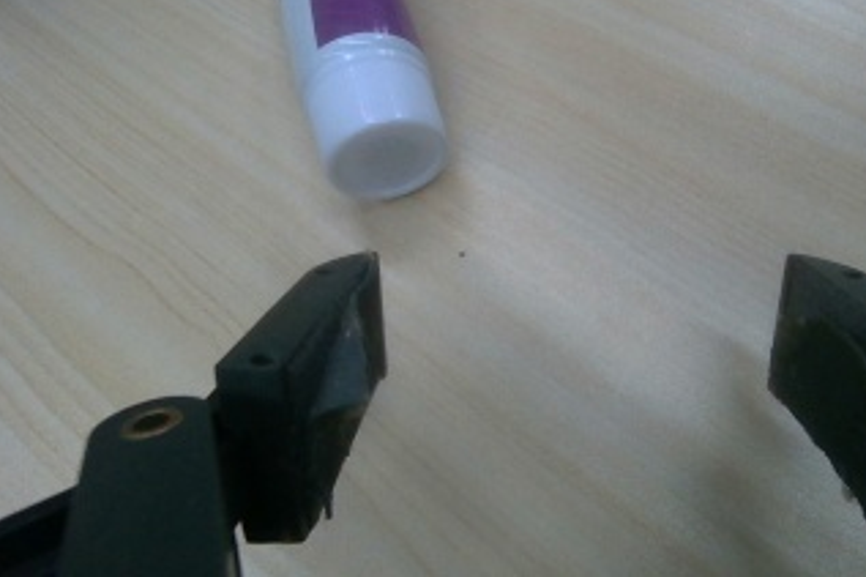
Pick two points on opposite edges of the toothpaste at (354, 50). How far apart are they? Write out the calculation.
True size ≈ 2.6 cm
Opposite edges: (295, 71), (414, 31)
Size in pixels = √((414 − 295)² + (71 − 31)²) = 126 px
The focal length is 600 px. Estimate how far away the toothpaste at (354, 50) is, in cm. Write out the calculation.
Depth = focal length × true size ÷ size in pixels = 600 × 2.6 ÷ 126 = 12.4 cm
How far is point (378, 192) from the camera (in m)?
0.13
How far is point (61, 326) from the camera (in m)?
0.14
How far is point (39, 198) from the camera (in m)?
0.15
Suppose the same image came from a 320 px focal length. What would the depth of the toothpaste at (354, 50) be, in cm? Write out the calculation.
Depth = focal length × true size ÷ size in pixels = 320 × 2.6 ÷ 126 = 6.6 cm
